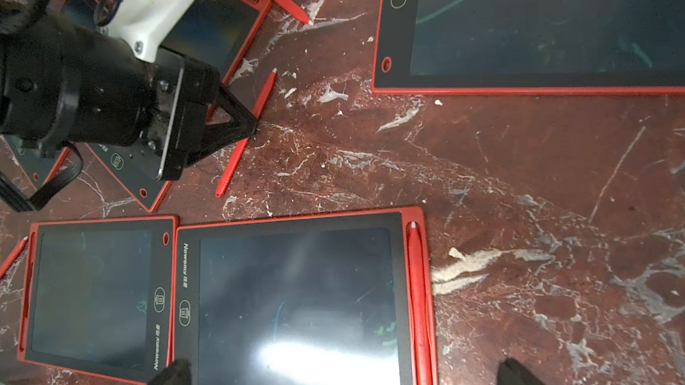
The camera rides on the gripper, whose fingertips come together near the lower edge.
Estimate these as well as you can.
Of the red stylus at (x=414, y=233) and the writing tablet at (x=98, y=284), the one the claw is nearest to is the red stylus.
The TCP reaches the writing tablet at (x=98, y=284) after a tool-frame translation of 250 mm left, 125 mm down and 180 mm forward.
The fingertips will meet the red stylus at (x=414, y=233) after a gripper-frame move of 49 mm right, 28 mm down and 121 mm forward.
